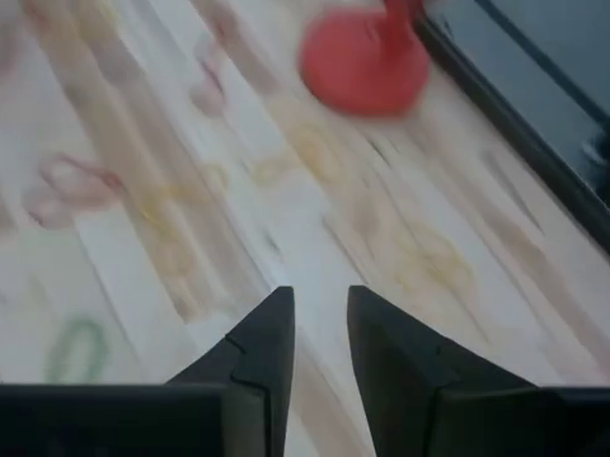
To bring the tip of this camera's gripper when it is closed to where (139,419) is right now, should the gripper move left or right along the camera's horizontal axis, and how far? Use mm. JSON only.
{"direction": "left", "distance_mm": 19}

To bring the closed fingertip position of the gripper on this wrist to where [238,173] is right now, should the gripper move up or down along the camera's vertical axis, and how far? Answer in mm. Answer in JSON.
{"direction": "up", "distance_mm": 74}

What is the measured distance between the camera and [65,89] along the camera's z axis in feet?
1.347

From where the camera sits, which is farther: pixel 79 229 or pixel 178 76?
pixel 178 76

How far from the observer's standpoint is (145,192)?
38.2cm

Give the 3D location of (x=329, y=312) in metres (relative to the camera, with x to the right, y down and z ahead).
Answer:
(0.022, 0.075, 0.369)

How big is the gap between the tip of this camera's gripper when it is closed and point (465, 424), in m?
0.059

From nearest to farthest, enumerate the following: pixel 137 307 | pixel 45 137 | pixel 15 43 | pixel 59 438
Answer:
1. pixel 59 438
2. pixel 137 307
3. pixel 45 137
4. pixel 15 43

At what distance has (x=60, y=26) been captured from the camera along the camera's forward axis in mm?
441

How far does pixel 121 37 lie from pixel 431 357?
19.69 inches

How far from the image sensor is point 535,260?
0.428 m

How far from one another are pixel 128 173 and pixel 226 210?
0.330 feet

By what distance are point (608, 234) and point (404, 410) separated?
47.4 cm

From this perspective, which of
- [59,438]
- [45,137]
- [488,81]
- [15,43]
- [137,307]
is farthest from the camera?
[488,81]

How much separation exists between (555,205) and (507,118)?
0.109m

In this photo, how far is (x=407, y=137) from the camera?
1.515 feet

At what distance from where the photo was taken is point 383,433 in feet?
0.273

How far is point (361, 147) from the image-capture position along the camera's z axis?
17.56 inches

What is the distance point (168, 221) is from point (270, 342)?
32.6cm

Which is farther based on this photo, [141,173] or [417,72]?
[417,72]

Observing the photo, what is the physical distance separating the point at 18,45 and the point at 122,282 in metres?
0.293

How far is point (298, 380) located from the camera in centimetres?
34.2

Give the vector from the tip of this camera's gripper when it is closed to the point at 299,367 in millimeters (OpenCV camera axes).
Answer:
(-10, 97, 237)

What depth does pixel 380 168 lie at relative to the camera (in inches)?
17.31

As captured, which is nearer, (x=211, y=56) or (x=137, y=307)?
(x=137, y=307)

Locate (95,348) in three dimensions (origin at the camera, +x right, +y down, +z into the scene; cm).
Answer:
(-16.9, 9.7, 32.2)

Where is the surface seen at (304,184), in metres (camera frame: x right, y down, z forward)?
(-0.001, -0.044, 0.416)
